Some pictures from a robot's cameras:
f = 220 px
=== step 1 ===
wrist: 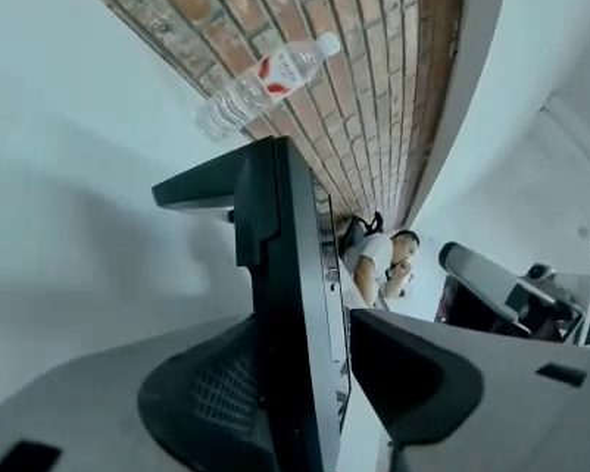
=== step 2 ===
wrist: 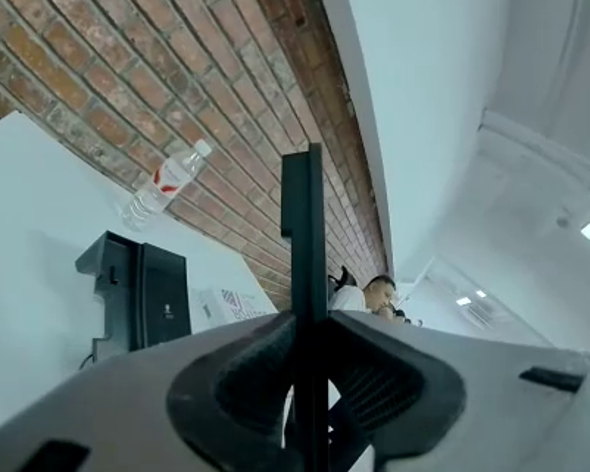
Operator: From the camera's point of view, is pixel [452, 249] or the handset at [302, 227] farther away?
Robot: That would be pixel [452, 249].
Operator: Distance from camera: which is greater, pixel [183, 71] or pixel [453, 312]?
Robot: Pixel [453, 312], it's more distant.
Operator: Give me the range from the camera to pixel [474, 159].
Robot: Around 2097 mm.
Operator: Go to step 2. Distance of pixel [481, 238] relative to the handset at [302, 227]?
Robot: Around 3530 mm.
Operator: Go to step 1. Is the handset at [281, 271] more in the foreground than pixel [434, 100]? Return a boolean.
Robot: true
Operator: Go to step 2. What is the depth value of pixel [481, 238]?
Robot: Depth: 2530 mm.
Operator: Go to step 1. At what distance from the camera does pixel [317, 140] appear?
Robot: Pixel [317, 140] sits about 628 mm away.
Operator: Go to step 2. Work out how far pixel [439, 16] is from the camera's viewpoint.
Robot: Looks like 474 mm.
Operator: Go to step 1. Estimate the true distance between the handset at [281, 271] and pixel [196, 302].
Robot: They're about 86 mm apart.
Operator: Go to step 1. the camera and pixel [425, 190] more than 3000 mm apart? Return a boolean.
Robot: false
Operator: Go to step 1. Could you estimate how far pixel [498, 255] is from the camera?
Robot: Pixel [498, 255] sits about 2366 mm away.
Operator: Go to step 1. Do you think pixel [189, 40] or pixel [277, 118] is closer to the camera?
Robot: Pixel [189, 40], it seems.
